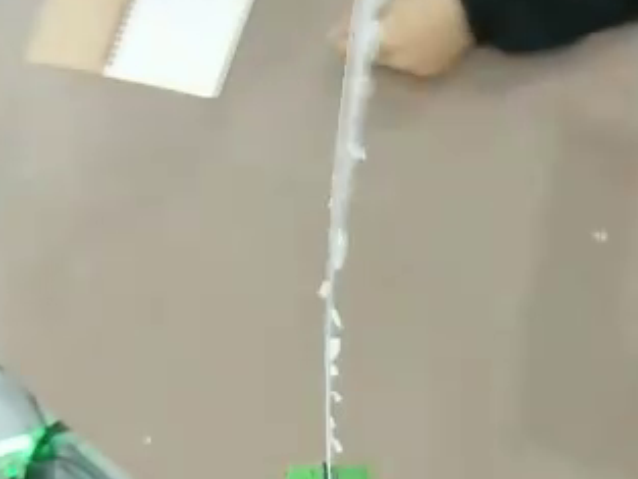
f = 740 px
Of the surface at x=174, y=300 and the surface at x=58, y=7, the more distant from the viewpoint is the surface at x=58, y=7.
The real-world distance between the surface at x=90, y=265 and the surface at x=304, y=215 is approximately 9in.
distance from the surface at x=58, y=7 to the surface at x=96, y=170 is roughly 8in
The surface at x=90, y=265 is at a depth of 28in.
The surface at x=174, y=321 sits 25in from the camera.
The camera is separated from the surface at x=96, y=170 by 28in.
